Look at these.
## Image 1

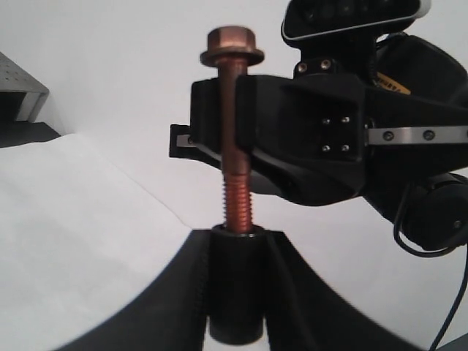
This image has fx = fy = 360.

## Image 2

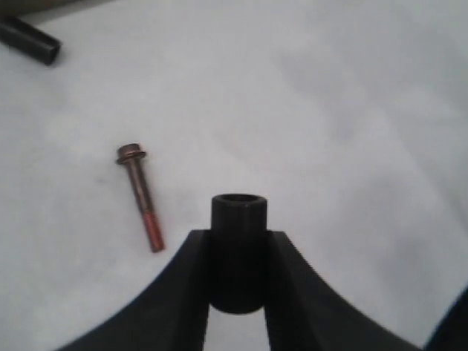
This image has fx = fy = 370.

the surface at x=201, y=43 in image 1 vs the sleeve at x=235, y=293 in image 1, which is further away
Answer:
the surface at x=201, y=43 in image 1
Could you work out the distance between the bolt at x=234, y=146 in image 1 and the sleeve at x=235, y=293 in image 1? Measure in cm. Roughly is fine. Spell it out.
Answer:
four centimetres
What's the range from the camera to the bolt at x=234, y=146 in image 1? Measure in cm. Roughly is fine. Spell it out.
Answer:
eleven centimetres
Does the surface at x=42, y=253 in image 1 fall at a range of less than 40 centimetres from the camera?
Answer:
no
